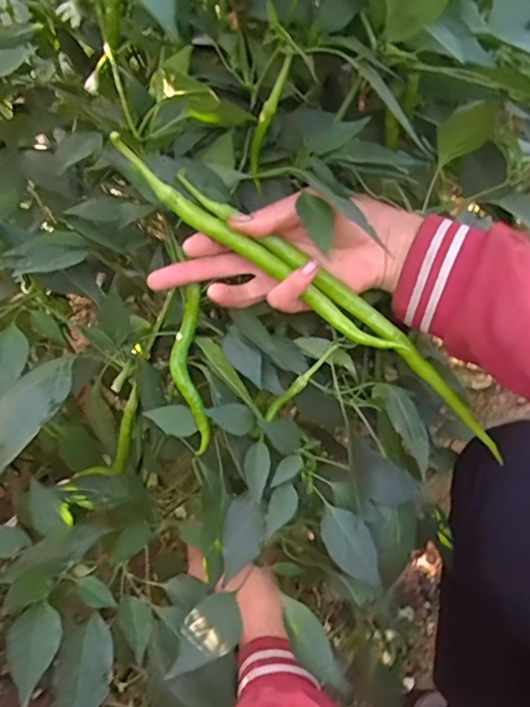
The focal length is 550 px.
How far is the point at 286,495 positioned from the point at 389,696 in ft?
1.974

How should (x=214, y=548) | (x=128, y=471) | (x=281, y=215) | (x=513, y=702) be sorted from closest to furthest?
(x=281, y=215)
(x=214, y=548)
(x=128, y=471)
(x=513, y=702)

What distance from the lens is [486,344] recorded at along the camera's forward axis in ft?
1.237

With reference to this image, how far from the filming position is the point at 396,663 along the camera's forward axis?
33.47 inches

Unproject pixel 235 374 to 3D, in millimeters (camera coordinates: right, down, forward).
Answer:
(-21, 15, 392)

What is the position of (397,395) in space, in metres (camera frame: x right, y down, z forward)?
(0.090, 0.029, 0.376)

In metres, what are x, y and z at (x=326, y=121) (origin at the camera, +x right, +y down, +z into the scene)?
(0.043, -0.164, 0.392)

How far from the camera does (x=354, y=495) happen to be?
1.296 ft

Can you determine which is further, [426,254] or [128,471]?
[128,471]

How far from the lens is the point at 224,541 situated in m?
0.406

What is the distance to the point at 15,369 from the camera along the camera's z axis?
406 mm

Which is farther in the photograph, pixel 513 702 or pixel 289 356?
pixel 513 702

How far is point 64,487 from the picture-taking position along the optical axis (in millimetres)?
433

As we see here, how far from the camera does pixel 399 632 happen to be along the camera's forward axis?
0.882m

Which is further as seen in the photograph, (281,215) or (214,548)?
(214,548)

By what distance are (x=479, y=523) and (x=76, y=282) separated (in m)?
0.410

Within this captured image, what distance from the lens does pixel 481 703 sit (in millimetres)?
660

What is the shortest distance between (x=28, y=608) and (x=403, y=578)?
0.717 metres

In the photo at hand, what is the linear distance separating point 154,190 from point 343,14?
0.165m

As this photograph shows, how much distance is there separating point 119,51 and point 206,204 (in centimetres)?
11.4

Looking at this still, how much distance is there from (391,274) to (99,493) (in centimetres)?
28.4

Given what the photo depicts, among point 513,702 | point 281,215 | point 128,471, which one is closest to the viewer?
point 281,215

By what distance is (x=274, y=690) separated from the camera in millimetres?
374
